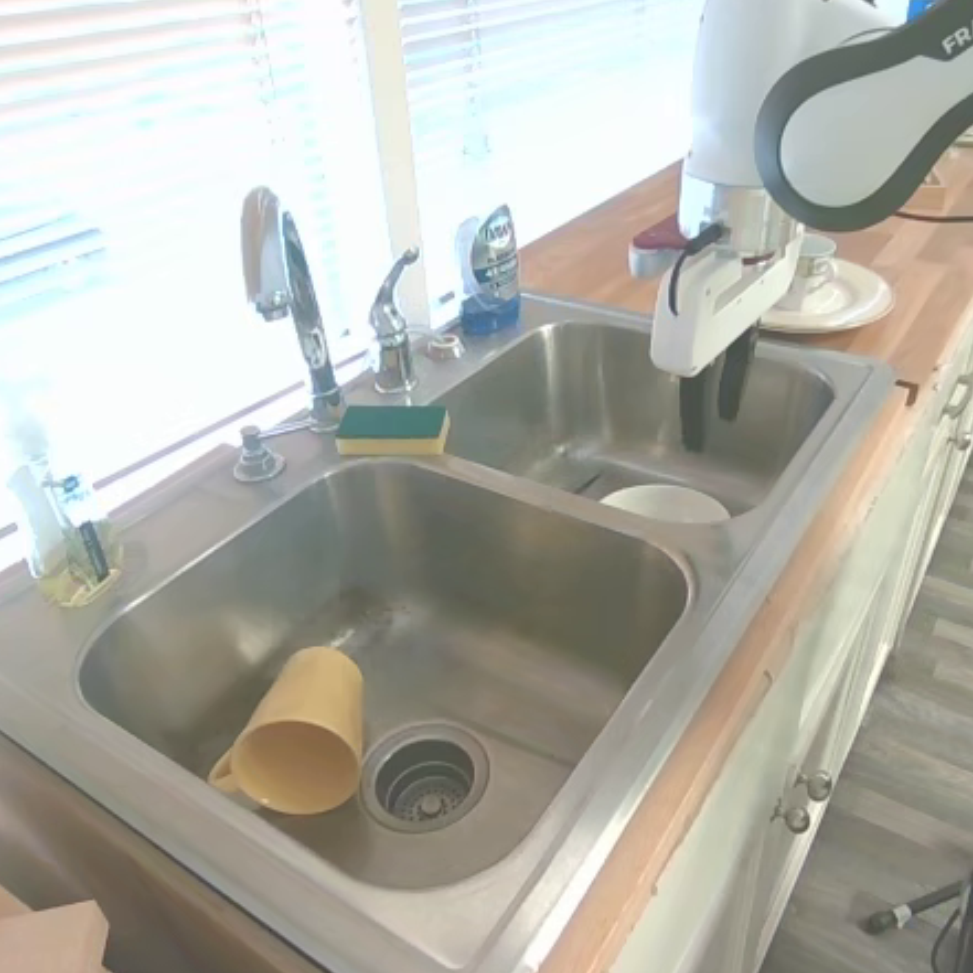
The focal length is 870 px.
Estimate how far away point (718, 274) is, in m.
0.618
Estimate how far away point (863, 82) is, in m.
0.469
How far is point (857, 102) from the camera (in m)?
0.471
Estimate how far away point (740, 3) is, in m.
0.555
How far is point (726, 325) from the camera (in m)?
0.664
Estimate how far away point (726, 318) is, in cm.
66.0
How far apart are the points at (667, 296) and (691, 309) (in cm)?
2.0
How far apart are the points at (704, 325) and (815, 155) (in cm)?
16.0
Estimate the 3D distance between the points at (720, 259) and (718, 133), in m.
0.084
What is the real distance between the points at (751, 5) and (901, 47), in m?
0.130
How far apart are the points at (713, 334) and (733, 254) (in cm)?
5.9
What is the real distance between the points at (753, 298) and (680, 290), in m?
0.113
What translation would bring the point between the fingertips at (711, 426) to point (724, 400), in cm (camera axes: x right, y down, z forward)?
1.5, -2.5, 1.8
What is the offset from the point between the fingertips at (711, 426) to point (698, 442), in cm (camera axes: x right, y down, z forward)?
-1.7, 1.5, -3.3
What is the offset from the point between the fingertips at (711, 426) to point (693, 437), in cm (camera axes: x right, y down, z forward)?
-2.1, 1.1, -3.3
